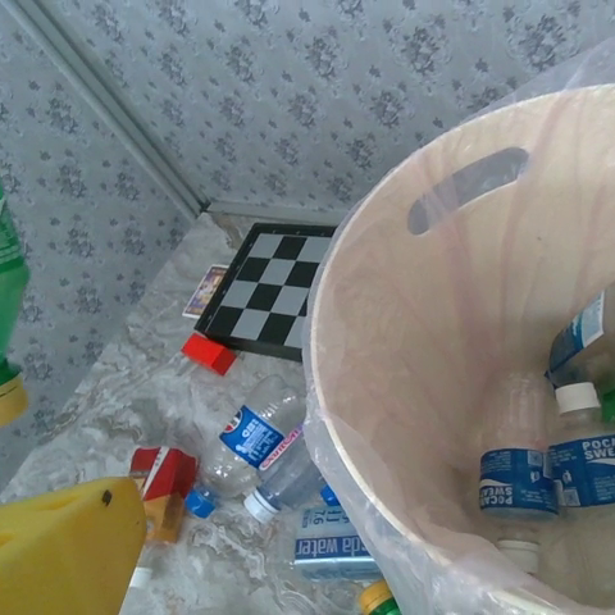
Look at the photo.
Sharing only one half of the picture, right or left, which half would mostly show the bin at column 593, row 180?
a: left
b: right
b

Would pulling the bin at column 593, row 180 to the right bring it closer to the centre of the photo?
a: no
b: yes
a

